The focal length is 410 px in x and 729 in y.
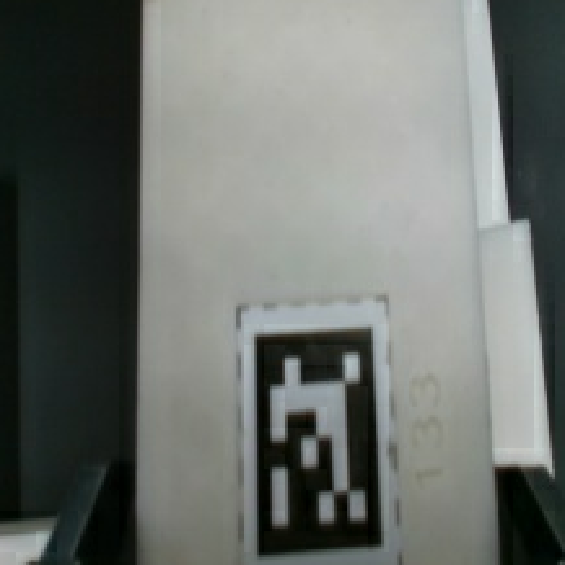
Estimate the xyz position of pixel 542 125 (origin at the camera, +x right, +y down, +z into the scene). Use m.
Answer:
(0.156, -0.053, 0.243)

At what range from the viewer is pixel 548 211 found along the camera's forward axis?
24.0cm

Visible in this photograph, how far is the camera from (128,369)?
0.957 ft

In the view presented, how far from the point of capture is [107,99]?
307 millimetres

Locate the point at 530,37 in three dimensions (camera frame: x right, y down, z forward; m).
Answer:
(0.151, -0.084, 0.247)

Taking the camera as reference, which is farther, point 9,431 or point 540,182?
point 9,431

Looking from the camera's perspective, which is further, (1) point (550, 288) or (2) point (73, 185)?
(2) point (73, 185)

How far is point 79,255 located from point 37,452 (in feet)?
0.282

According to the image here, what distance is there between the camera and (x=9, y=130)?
324 mm

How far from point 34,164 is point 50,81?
3.8 cm

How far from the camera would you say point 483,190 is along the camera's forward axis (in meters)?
0.220

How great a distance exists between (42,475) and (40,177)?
12.5 cm

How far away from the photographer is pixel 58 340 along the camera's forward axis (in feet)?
0.997

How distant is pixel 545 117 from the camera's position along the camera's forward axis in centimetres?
24.3

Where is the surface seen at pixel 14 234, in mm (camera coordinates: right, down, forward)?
(-205, -21, 317)

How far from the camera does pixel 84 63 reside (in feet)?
1.026

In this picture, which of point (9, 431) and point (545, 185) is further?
point (9, 431)

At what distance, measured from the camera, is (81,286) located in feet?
0.992

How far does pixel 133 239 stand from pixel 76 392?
74 mm

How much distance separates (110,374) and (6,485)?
95 millimetres

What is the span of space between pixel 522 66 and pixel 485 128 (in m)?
0.052
